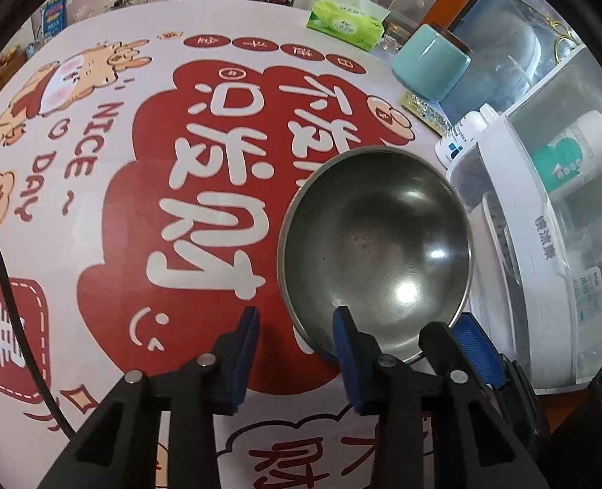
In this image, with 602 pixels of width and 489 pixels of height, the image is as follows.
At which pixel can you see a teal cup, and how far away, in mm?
[431, 68], 279 mm

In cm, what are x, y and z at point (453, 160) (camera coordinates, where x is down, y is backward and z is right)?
(-9.2, -21.9, 16.5)

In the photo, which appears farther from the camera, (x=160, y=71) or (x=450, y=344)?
(x=160, y=71)

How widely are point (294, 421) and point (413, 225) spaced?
0.142 metres

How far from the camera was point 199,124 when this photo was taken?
0.582 feet

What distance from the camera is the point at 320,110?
227mm

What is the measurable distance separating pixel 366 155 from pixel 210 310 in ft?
0.414

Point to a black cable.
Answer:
(11,302)

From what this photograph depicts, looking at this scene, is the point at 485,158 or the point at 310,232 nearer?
the point at 310,232

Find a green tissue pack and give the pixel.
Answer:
[347, 21]

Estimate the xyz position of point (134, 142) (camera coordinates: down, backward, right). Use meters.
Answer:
(-0.084, -0.154, -0.134)

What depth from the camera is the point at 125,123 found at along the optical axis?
15.7 cm

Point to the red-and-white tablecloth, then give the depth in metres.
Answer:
(142,204), 0.141 metres

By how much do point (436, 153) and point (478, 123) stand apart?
0.253 feet

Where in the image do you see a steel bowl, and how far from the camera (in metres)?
(375, 244), 0.142 metres

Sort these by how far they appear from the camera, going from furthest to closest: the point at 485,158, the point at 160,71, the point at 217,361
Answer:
1. the point at 160,71
2. the point at 485,158
3. the point at 217,361

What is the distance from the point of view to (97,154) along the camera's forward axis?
5.52 inches

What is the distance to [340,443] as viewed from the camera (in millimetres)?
125

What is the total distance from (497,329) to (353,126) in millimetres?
243

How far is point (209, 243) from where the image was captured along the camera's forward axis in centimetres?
14.8

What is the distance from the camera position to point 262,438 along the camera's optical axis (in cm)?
11.4

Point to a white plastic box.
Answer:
(535, 285)

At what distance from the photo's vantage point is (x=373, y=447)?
129 mm
